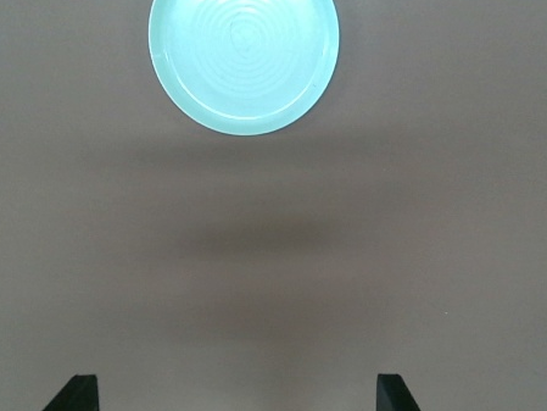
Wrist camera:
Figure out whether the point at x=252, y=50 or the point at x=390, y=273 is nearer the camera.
The point at x=252, y=50.

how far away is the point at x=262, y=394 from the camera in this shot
60.7 centimeters.

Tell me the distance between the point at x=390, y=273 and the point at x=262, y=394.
22.9 centimeters.

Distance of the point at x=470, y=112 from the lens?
49.6 centimeters.

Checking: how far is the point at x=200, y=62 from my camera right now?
47.3 centimeters.

